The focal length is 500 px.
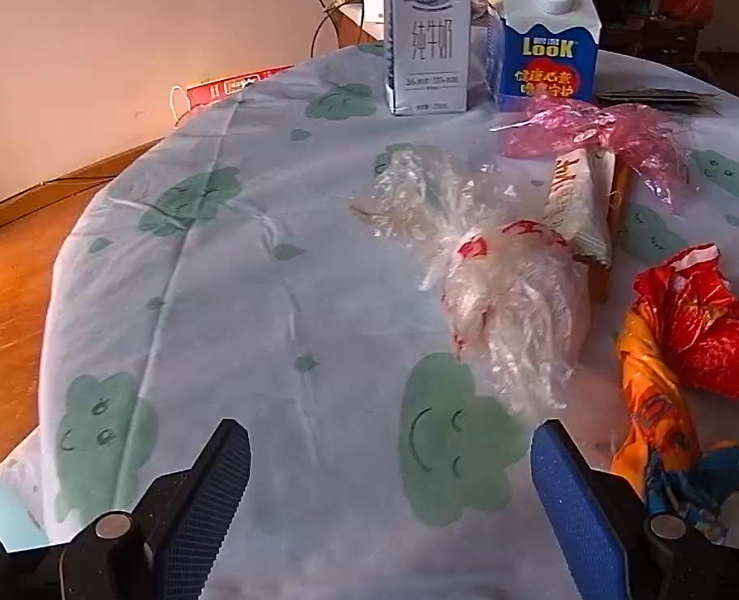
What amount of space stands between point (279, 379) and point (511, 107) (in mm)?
274

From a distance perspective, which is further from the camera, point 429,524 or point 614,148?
point 614,148

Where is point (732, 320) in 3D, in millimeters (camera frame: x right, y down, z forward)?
(143, 8, 160)

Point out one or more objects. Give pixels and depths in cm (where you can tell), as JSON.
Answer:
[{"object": "pink cellophane scrap", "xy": [592, 134], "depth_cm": 25.0}, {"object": "blue-and-white gable-top carton", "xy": [542, 38], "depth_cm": 30.3}, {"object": "orange twisted wrapper", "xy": [656, 408], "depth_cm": 13.3}, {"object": "cream snack packet", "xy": [583, 207], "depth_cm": 20.8}, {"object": "clear crumpled plastic bag", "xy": [511, 303]}, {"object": "red foil wrapper", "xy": [712, 327], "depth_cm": 16.1}]

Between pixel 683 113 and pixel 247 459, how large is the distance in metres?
0.410

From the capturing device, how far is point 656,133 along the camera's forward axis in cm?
23.0

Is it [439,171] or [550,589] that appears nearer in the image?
[550,589]

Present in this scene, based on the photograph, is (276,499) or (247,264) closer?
(276,499)

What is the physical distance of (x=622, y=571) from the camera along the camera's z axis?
0.207 ft

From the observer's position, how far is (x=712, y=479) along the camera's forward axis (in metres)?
0.111

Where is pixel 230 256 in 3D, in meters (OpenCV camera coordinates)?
(-0.065, -0.020, 0.228)

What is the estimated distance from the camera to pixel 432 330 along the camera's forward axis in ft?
0.644

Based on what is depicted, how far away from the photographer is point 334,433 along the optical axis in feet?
0.534

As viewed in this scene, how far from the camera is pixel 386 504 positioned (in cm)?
14.3

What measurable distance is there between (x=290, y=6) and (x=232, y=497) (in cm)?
168.3

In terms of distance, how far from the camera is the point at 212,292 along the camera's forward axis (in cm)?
21.0

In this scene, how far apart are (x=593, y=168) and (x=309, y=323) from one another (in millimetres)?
170

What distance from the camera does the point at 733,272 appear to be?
20.9 centimetres
